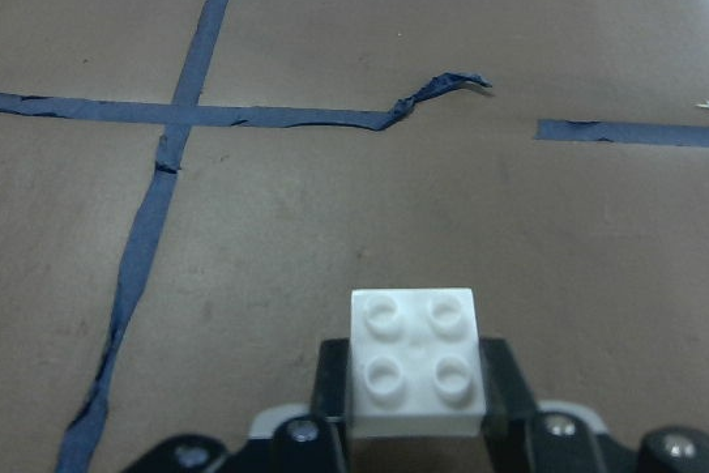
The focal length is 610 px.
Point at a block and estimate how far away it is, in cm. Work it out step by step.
Position in the image: (417, 380)
Edge pixels: (416, 289), (418, 435)
Apparent size = √((418 - 416)² + (435 - 289)²) = 146 px
Physical size ≈ 3.4 cm
Depth = focal length · physical size / apparent size = 610 · 3.4 / 146 = 14.2 cm
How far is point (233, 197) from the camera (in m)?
0.209
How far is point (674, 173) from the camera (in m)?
0.220
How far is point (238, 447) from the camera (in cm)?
16.2
